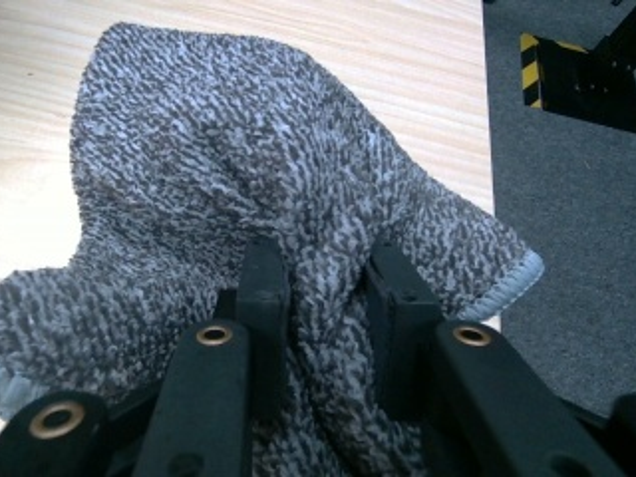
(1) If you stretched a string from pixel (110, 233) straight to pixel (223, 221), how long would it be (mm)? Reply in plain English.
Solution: About 34 millimetres apart.
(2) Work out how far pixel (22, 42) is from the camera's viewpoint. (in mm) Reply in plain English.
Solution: 251 millimetres, roughly.
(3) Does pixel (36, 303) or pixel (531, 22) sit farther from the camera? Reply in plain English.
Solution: That would be pixel (531, 22).
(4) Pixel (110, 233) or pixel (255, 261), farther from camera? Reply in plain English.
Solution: Pixel (110, 233) is further.
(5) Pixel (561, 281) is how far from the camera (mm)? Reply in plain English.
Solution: 1028 millimetres, roughly.
